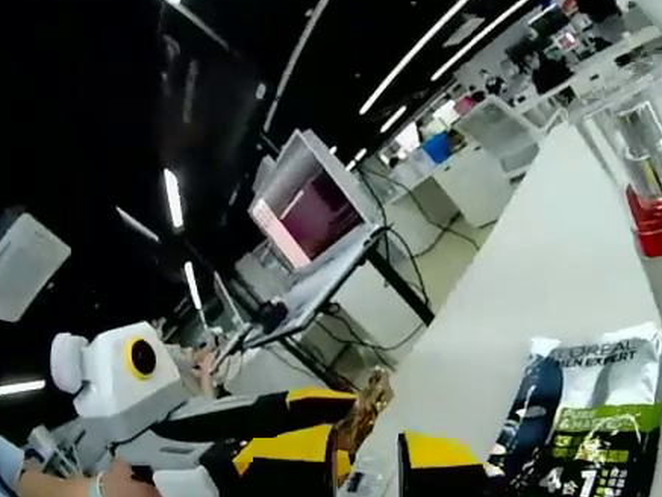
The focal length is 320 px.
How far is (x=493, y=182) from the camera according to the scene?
2.297 metres

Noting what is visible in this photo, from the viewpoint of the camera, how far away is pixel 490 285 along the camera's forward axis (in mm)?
371

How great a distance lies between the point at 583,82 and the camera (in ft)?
4.597

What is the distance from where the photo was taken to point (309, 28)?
105.43 inches

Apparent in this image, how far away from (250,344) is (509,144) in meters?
1.802

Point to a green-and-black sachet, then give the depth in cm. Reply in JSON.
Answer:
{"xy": [590, 438], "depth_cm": 10.9}

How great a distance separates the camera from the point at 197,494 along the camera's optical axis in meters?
0.105

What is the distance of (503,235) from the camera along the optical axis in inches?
18.18

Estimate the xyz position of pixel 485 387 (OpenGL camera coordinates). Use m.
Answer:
(0.129, -0.116, -0.229)

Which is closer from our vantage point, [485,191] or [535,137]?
[535,137]

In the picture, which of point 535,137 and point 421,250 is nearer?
point 535,137

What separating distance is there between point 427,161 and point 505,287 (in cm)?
276.9

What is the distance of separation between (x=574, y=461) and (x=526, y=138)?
1894 millimetres

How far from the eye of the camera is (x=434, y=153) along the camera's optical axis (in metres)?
2.773

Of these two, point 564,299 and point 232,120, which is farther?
point 232,120

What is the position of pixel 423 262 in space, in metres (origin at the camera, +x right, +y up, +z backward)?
(0.947, -0.141, -3.192)

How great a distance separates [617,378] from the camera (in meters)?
0.124

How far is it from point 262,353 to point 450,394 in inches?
57.08
